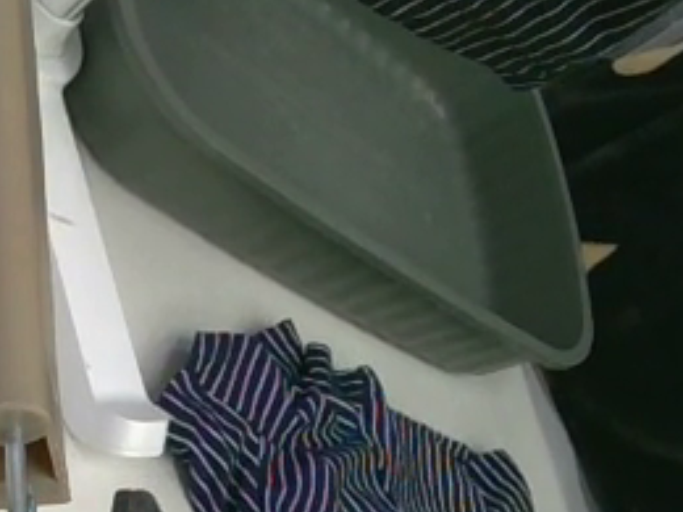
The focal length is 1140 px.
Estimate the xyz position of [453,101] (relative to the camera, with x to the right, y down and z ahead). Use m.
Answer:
(0.066, -0.098, 0.783)

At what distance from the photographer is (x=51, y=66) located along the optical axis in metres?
0.46

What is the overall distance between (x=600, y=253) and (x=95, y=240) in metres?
0.37

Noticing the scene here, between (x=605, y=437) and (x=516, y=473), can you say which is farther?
(x=605, y=437)

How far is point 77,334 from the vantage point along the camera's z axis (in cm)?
41.3

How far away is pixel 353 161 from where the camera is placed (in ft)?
2.21

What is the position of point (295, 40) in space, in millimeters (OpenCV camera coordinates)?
(-30, -124, 686)

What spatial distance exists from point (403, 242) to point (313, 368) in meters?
0.18

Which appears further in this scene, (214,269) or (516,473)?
(516,473)

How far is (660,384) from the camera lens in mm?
687

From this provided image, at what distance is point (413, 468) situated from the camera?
1.758ft

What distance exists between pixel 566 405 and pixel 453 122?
19.5 centimetres

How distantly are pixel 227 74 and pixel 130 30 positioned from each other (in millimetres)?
160

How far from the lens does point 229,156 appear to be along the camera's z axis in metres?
0.47

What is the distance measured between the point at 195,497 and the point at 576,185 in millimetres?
393

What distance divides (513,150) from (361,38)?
11.9 cm

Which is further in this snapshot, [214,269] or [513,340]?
[513,340]

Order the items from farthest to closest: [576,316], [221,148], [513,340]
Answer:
[576,316], [513,340], [221,148]

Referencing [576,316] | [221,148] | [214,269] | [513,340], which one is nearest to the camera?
[221,148]

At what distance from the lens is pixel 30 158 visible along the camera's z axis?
165mm

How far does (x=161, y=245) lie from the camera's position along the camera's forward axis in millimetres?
507

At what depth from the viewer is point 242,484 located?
0.45 meters

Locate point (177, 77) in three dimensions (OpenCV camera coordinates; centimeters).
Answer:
(-8.3, -8.8, 57.1)
